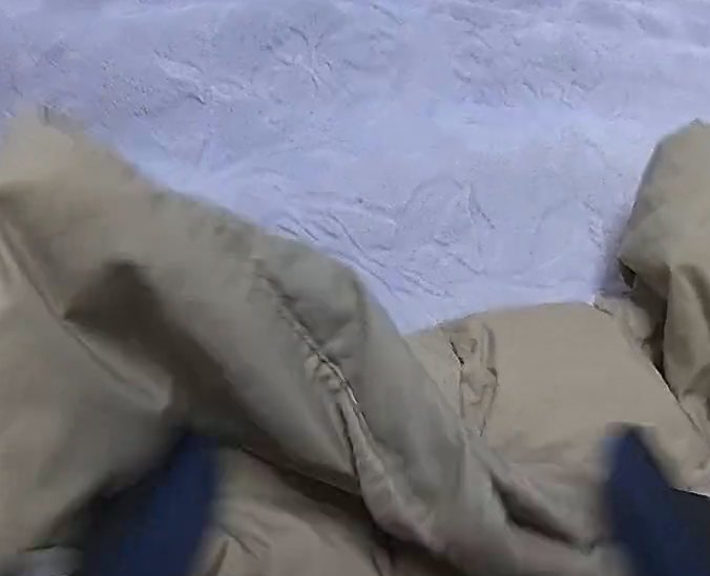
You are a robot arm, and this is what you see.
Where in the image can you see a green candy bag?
green candy bag not found
40 centimeters — is pixel [523, 27] closer than that to the camera?
yep
Where in the image do you see a large khaki puffer jacket, and how far from the camera (in cm)?
[507, 364], 16.2 centimeters
Quick one: pixel [92, 105] or pixel [383, 556], which is farther out from the camera?
pixel [92, 105]
